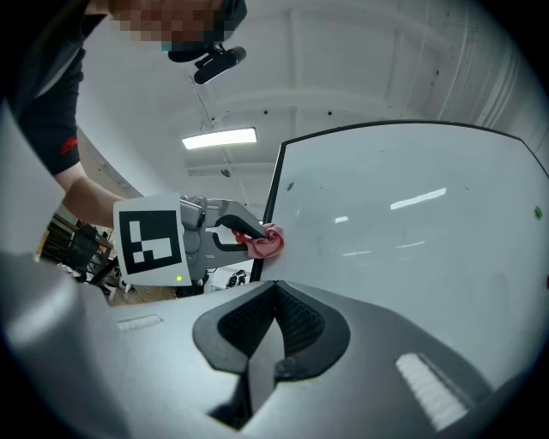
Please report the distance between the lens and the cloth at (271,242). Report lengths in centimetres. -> The depth is 20.3cm.
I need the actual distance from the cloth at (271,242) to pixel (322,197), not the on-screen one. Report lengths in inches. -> My estimate is 5.1in.
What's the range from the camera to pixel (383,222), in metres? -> Roughly 0.168m.
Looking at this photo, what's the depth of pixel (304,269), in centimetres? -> It's roughly 18.9cm from the lens.
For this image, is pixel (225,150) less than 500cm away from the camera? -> yes
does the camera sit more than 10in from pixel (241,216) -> no
